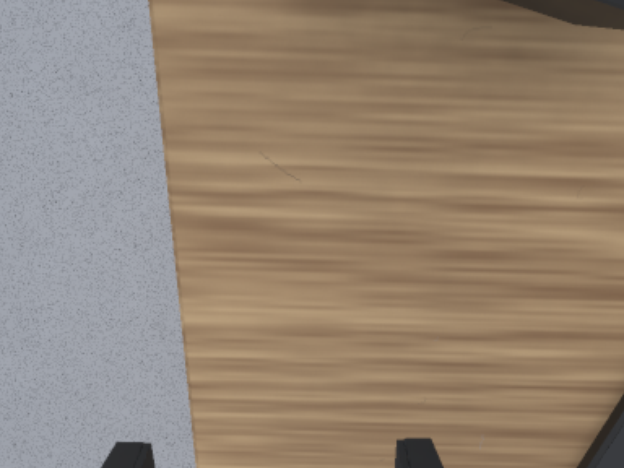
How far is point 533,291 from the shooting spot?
20.1 cm

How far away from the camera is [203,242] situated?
19.7 cm

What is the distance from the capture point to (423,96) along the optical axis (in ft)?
0.574

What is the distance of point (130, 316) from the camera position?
93.4cm

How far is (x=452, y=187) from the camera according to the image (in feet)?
0.610

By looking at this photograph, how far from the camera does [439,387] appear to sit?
0.219 meters

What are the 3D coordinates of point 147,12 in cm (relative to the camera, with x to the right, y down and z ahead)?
(-21.8, -29.4, 74.9)

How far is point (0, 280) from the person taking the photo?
0.914 metres

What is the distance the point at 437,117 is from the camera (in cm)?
17.7

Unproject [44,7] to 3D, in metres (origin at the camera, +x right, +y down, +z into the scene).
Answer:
(-0.352, -0.299, 0.751)

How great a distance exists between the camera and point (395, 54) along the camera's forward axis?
170 millimetres

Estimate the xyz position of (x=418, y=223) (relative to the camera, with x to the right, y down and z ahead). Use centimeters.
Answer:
(3.8, -0.4, 19.2)
